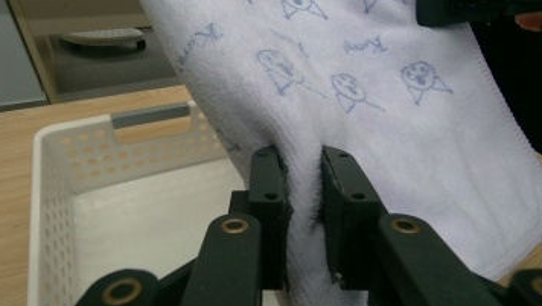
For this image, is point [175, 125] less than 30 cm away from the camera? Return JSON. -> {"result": false}
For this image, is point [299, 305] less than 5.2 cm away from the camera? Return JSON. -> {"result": false}
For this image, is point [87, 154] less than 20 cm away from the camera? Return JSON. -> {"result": false}
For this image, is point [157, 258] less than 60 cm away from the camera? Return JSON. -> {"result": true}
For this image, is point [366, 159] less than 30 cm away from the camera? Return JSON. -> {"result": true}
